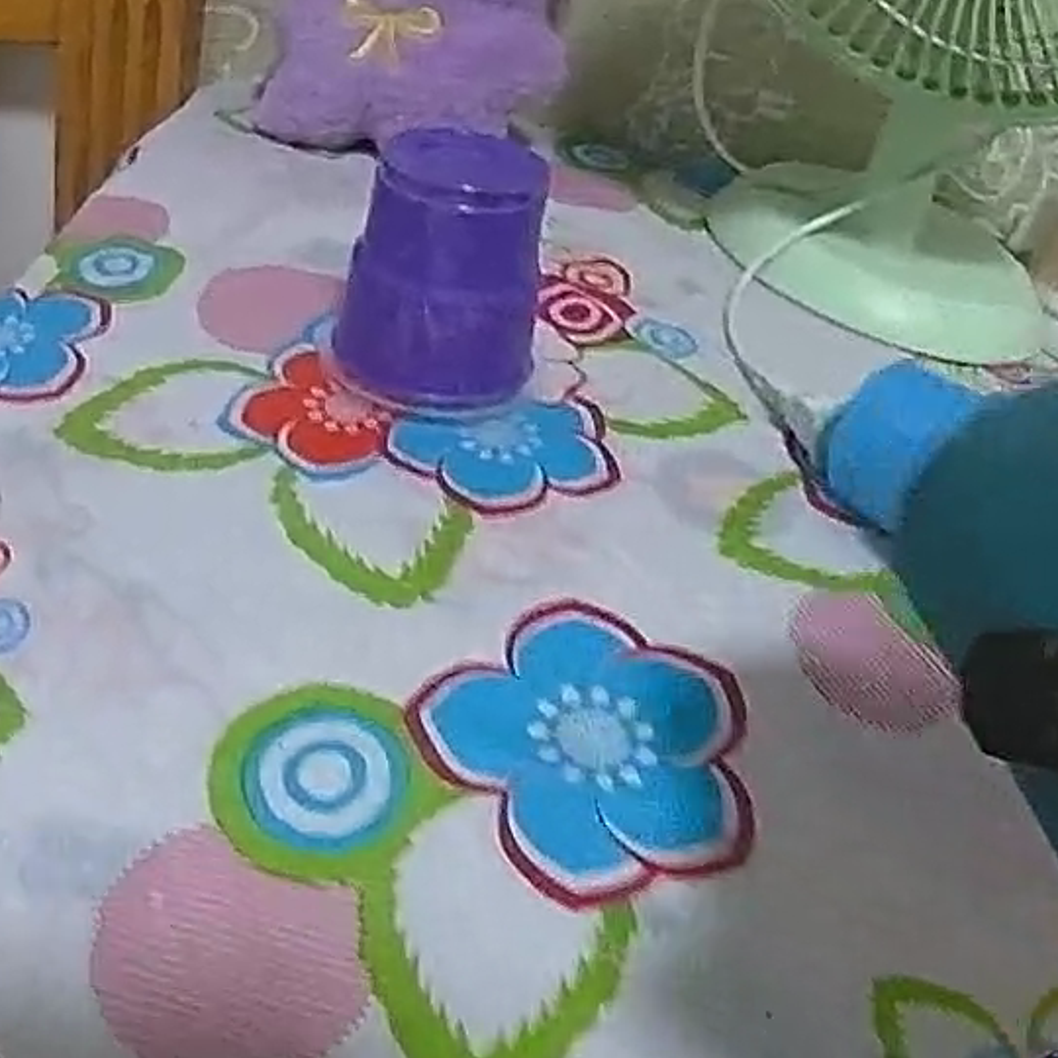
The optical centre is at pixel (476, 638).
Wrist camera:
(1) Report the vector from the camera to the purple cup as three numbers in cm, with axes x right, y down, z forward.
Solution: -1.9, -11.1, 35.5
